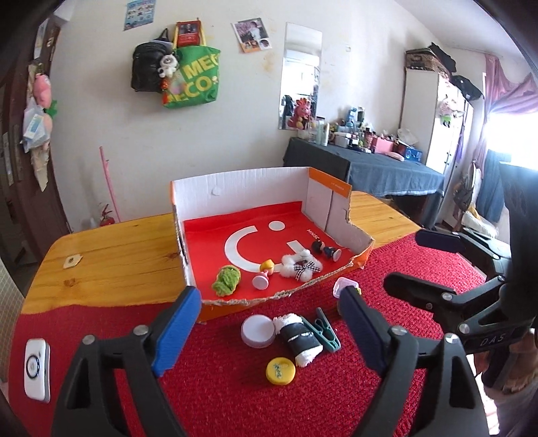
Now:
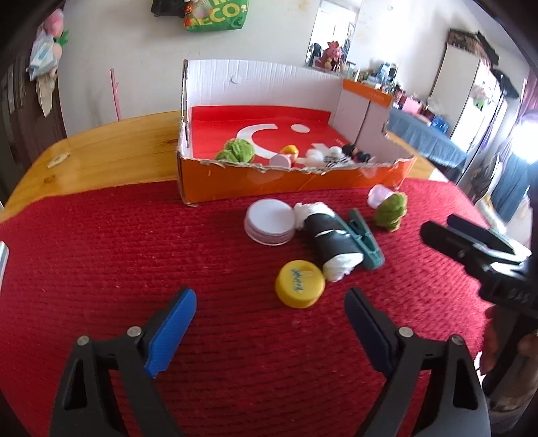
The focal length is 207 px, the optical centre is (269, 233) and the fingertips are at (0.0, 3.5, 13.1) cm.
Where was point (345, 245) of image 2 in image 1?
[308, 343]
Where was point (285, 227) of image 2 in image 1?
[268, 335]
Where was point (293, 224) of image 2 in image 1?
[273, 332]
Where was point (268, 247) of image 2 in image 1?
[258, 349]
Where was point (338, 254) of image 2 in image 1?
[303, 350]
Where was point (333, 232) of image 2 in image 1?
[299, 336]
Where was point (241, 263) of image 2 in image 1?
[242, 362]
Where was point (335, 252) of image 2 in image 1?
[301, 350]
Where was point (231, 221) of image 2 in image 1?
[232, 333]
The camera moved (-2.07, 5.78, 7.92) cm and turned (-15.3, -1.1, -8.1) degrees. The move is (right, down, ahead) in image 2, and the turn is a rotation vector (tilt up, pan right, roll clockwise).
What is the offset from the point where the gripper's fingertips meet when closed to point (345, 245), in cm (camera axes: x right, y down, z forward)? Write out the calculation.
Same point in image 1: (308, 343)
Lens distortion: large, but it mostly cancels out here
With the camera's turn undone = (308, 343) rotated by (15.3, 1.1, 8.1) degrees = (297, 284)
Disparity in x = 297 - 345 = -48 px
Pixels from centre = 297 - 269 = 28 px
Depth = (focal length · move right - pixels from centre · move ahead) / disparity = (207 · (-2.07) - 28 · 7.92) / (-48) = (-428.49 - 221.76) / (-48) = -650.25 / (-48) = 13.5 cm
Right of the camera ≈ 5.2 cm
Down from the camera ≈ 0.8 cm
Offset = (right, down, depth) - fingertips = (5.2, 0.8, 13.5) - (0.0, 3.5, 13.1) = (5.2, -2.7, 0.4) cm
Is that point where the fingertips would close? no
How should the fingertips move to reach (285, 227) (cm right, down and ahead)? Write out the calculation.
Same point in image 1: (268, 335)
Lens distortion: too large to triangulate
Estimated depth ≈ 15.0 cm
Right of the camera = (x - centre x) · depth / focal length = (285 - 269) · 15.0 / 207 = 1.2 cm
Down from the camera = (y - centre y) · depth / focal length = (227 - 233) · 15.0 / 207 = -0.4 cm
Offset = (right, down, depth) - fingertips = (1.2, -0.4, 15.0) - (0.0, 3.5, 13.1) = (1.2, -3.9, 1.9) cm
Is that point where the fingertips would close? no
